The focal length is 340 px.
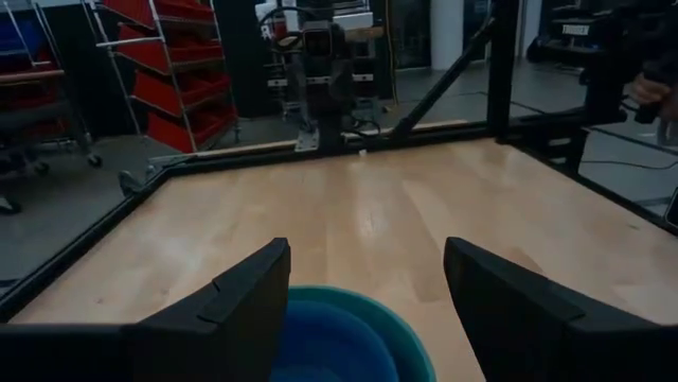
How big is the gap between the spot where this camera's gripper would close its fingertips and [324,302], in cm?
11.6

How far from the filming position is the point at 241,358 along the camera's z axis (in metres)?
0.065

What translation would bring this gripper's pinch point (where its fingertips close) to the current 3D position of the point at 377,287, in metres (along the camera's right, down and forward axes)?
(0.027, 0.075, 0.239)

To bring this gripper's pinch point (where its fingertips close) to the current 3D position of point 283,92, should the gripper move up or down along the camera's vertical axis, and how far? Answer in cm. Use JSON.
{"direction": "up", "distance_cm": 18.4}

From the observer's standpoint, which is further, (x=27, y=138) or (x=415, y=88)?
(x=415, y=88)

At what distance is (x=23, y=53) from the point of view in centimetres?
368.5

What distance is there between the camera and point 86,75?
13.476 feet

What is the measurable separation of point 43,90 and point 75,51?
2.860 ft

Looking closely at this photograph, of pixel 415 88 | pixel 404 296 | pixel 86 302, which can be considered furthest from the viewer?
pixel 415 88

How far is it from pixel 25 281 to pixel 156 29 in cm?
275.5

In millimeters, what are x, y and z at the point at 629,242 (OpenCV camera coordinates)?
(313, 52, 368)

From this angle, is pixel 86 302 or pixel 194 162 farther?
pixel 194 162

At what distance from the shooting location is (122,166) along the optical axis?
3.550 m

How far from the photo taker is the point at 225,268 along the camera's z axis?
40.9 centimetres

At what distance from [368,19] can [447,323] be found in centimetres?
280.6

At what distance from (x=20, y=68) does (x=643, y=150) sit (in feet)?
19.275

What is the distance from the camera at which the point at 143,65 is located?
104.87 inches

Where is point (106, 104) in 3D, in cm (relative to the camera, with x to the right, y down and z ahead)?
(-297.1, -113.5, 429.4)

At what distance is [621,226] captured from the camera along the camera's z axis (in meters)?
0.397

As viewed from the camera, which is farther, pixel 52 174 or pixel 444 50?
pixel 444 50

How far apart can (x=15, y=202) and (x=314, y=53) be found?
3.519 m

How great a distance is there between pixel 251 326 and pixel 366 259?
33.3 cm

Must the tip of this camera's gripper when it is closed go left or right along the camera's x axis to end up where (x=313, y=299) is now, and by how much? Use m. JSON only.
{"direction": "left", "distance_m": 0.028}

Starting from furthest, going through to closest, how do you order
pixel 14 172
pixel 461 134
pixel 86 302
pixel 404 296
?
1. pixel 14 172
2. pixel 461 134
3. pixel 86 302
4. pixel 404 296

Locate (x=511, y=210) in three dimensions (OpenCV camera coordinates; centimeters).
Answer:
(22.8, 2.2, 45.9)

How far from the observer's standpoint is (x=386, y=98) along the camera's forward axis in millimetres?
4696

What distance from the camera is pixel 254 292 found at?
0.071 m
